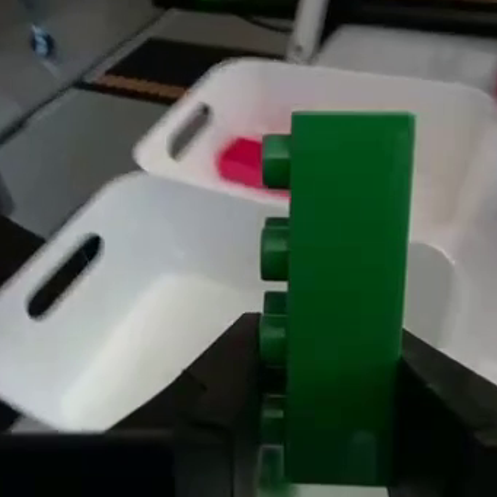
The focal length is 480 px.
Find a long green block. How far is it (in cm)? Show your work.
Location: (337, 248)
Endpoints: (329, 482), (340, 112)
Size in pixels = √((340 - 329)² + (482 - 112)²) = 370 px
True size ≈ 6.3 cm
Distance from the camera = focal length · true size / size in pixels = 480 · 6.3 / 370 = 8.2 cm
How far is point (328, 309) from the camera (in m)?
0.079
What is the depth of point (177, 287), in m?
0.313
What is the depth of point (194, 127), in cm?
34.5
